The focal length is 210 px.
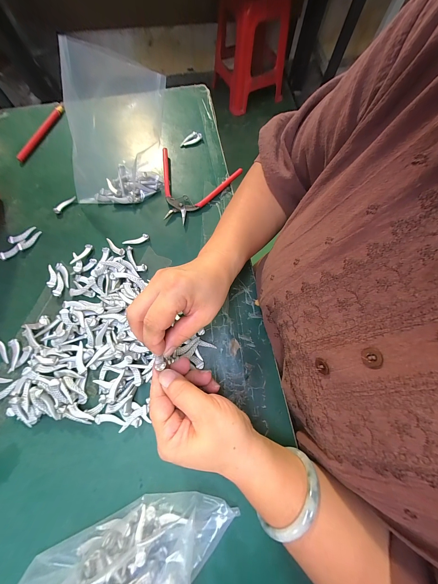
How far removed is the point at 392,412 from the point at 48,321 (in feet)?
1.198

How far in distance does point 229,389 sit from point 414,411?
0.172m

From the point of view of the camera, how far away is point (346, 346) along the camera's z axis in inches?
6.56

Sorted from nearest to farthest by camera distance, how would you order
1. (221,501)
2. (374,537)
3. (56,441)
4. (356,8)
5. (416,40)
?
(416,40) < (374,537) < (221,501) < (56,441) < (356,8)

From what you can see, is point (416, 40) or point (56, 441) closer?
point (416, 40)

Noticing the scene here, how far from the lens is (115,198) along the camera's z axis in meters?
0.336

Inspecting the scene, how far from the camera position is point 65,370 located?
0.860ft

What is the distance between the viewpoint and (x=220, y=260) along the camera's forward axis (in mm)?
228

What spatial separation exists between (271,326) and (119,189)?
0.312m

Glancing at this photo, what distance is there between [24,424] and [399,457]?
36.2 cm

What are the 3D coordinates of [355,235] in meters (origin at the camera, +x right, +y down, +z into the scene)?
(0.103, -0.043, 0.162)

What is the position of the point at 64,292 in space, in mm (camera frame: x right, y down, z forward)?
(-214, 1, 298)

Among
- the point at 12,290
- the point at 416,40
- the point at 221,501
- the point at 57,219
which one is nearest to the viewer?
the point at 416,40

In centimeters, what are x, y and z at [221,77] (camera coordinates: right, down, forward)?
(2.0, -143.4, 143.7)

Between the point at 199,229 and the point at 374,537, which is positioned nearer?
the point at 374,537

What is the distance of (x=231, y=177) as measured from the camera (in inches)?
13.92

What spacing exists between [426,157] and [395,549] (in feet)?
0.954

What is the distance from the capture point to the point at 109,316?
273mm

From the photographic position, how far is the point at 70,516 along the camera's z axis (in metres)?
0.225

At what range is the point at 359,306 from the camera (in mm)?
163

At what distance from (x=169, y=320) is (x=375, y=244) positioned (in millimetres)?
168

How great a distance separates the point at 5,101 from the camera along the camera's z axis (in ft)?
3.378

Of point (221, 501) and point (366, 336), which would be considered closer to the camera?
point (366, 336)
